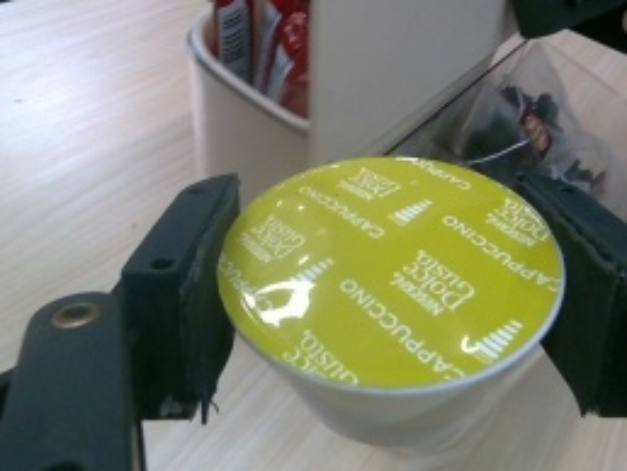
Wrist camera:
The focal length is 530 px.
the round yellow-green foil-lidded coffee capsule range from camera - 0.073 metres
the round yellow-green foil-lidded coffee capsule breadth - 0.047 metres
